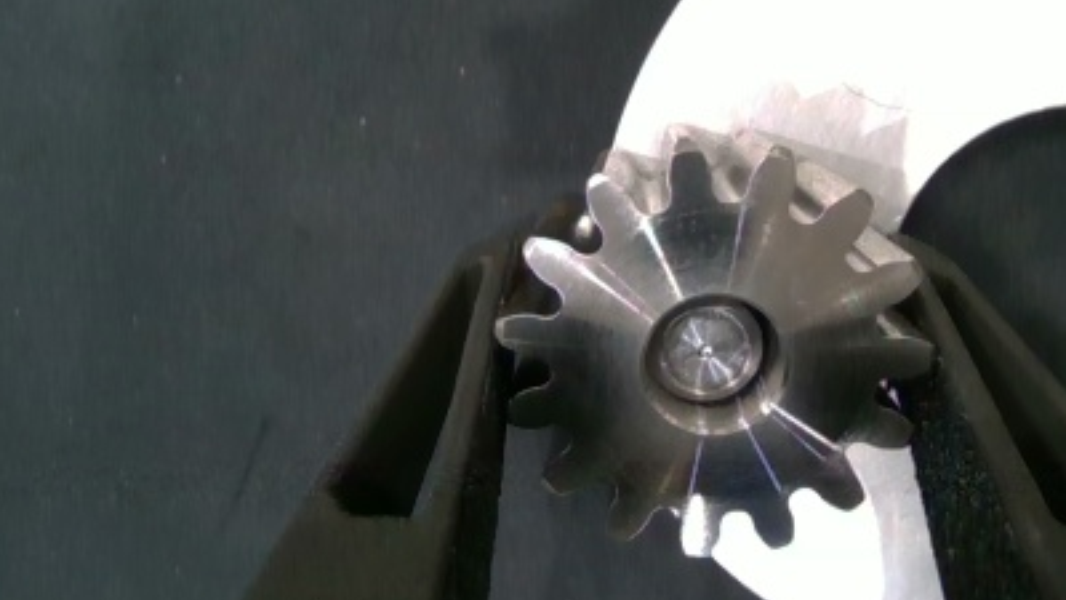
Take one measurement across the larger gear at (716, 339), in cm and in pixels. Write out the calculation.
Real span ≈ 4.5 cm
Edges: (652, 515), (786, 150)
Span in pixels = √((786 - 652)² + (515 - 150)²) = 389 px
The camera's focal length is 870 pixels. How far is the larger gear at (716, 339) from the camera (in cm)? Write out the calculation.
Distance = focal length · real span / span in pixels = 870 · 4.5 / 389 = 10.1 cm
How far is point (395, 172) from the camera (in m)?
0.13
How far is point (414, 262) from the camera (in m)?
0.13
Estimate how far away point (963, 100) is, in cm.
11.7
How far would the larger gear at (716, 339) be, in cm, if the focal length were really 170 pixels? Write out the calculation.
Distance = focal length · real span / span in pixels = 170 · 4.5 / 389 = 2.0 cm
